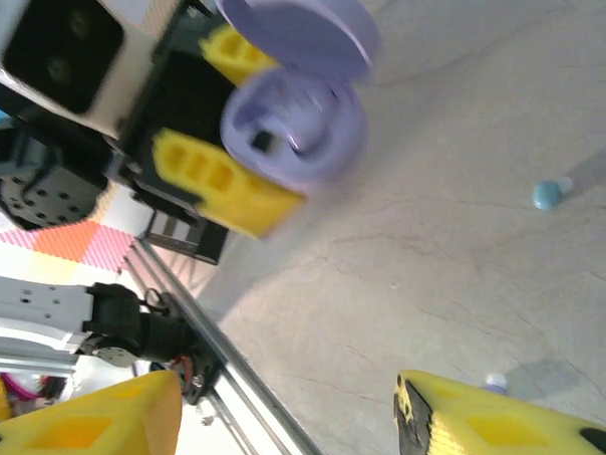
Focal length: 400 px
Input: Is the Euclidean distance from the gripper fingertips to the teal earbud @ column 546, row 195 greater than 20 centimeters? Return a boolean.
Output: True
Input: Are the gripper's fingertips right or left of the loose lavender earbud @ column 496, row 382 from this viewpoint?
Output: Left.
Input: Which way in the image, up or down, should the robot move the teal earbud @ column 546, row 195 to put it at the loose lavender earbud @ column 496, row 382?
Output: Down.
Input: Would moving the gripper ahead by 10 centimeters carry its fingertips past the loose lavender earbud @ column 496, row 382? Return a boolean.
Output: False
